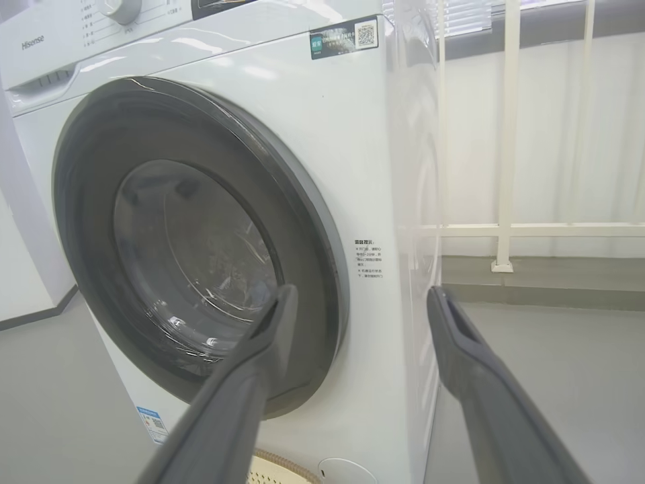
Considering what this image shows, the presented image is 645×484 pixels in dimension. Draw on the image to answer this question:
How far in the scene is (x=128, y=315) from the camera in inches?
21.24

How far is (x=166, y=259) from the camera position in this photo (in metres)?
0.564

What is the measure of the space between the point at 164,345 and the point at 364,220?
387 millimetres

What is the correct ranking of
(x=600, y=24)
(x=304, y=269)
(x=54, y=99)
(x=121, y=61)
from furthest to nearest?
(x=600, y=24), (x=54, y=99), (x=121, y=61), (x=304, y=269)

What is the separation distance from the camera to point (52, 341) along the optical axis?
1.289 metres

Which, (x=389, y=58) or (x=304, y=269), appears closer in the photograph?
(x=389, y=58)

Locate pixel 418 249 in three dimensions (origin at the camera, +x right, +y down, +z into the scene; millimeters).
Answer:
(131, 10, 443)

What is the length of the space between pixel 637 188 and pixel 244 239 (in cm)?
107.2

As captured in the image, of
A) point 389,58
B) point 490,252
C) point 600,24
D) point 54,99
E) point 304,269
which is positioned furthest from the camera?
point 490,252

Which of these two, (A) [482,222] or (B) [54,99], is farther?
(A) [482,222]

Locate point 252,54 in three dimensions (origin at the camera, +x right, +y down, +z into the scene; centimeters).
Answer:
(-7.0, -18.9, 33.3)

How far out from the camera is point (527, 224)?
968mm

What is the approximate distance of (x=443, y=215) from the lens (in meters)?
1.060

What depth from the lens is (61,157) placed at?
455mm

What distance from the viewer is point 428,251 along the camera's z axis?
52.3cm

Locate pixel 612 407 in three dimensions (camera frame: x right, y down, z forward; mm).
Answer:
(586, 338, 603)

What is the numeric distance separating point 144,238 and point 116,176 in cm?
11.3

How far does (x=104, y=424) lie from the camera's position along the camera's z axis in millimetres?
824

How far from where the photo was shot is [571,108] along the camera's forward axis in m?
0.837

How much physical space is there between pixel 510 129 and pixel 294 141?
0.804m

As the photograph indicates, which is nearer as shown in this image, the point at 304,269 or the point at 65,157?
the point at 304,269

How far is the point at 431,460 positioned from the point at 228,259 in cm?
50.3

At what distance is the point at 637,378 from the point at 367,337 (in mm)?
723
